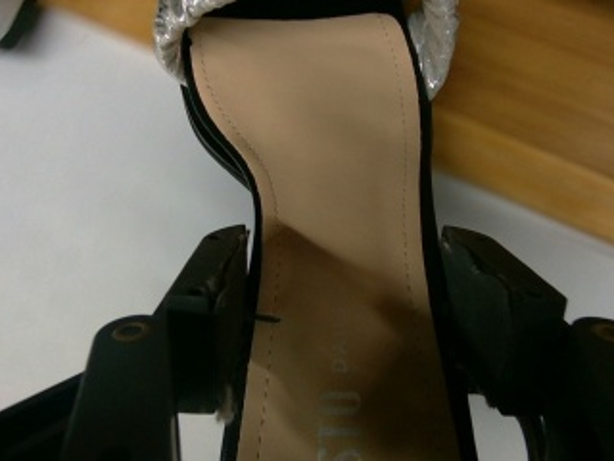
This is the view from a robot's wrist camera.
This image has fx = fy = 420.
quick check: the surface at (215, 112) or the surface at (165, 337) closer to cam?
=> The surface at (165, 337) is the nearer one.
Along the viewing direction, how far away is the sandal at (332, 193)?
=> 0.096 m or so.
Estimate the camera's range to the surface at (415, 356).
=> The depth is 0.081 m.
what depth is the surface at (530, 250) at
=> Its depth is about 0.158 m.
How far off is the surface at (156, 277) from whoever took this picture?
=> 0.174 m from the camera.
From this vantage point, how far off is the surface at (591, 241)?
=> Close to 0.156 m.
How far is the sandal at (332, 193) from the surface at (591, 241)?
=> Somewhere around 0.118 m.
